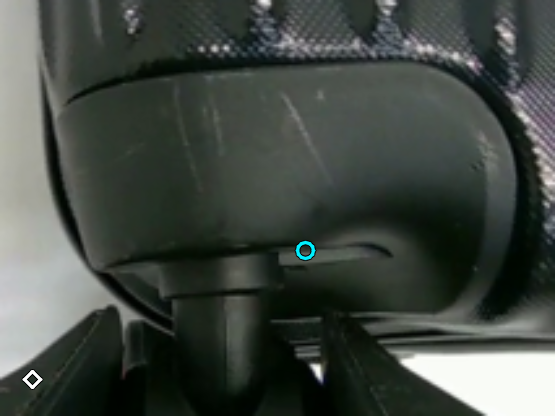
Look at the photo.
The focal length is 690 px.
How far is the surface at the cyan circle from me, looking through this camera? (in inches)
Approximately 4.3 inches

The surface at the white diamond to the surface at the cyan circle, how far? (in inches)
Approximately 1.8 inches

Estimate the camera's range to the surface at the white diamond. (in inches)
Approximately 4.0 inches

